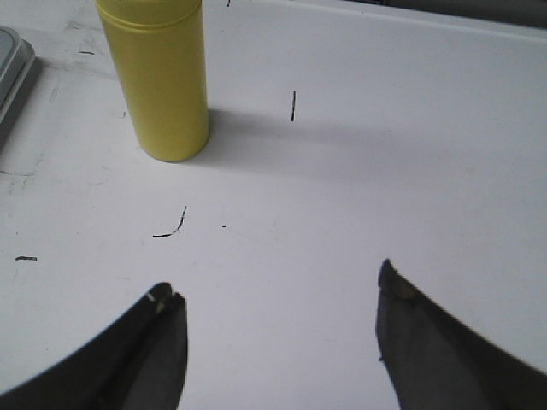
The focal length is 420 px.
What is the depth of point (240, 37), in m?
0.45
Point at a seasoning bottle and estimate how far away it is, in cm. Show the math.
Location: (158, 81)
Opposite edges: (121, 82), (205, 77)
Size in the image = sqrt((205 - 121)**2 + (82 - 77)**2) = 84 px
Real size ~ 5.8 cm
Depth = focal length * real size / size in the image = 420 * 5.8 / 84 = 29.0 cm
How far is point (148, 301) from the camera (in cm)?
9.8
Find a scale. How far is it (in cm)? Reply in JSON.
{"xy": [13, 72], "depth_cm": 36.0}
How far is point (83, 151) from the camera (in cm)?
36.3
